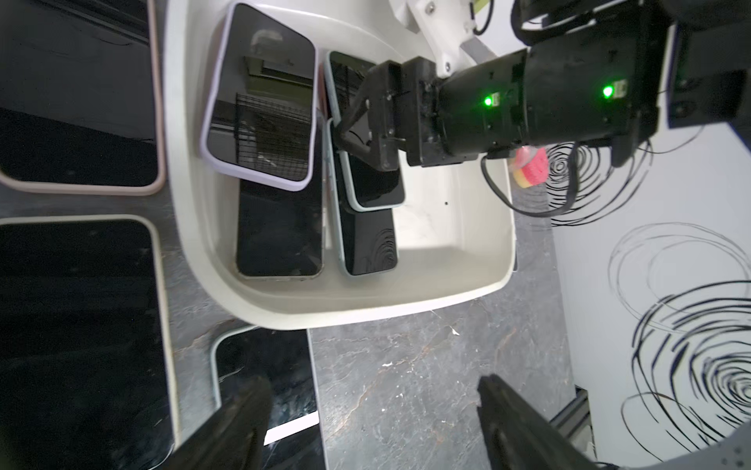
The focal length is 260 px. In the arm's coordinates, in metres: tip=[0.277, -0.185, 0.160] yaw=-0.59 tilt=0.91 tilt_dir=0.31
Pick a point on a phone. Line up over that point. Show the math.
Phone: at (374, 188)
Spot straight below the gripper: (258, 338)
Error right in the image ≈ 0.092 m
Error up in the image ≈ 0.129 m
Image right, in the arm's axes = (cos(yaw), sin(yaw)) = (cos(-0.59), sin(-0.59)) = (0.831, -0.556)
Image up, in the arm's axes = (-sin(yaw), cos(yaw)) = (0.556, 0.831)
Move = error right × image right + error up × image up = 0.092 × (0.831, -0.556) + 0.129 × (0.556, 0.831) = (0.148, 0.056) m
Goal = tip + move = (0.277, -0.185) + (0.148, 0.056) = (0.425, -0.129) m
Length of the move = √(0.148² + 0.056²) = 0.158 m
Lined up before the move (within 0.02 m)? 0.158 ≥ 0.02, so no
